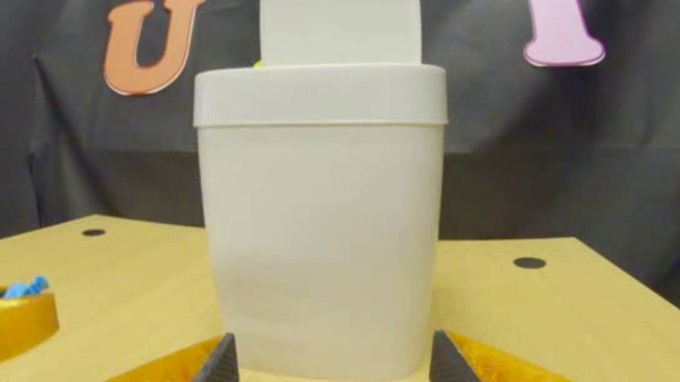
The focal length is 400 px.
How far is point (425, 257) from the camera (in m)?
0.30
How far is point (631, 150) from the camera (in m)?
0.63
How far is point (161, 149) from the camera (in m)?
0.90
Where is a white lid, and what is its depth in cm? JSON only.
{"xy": [287, 94], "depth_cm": 27.9}
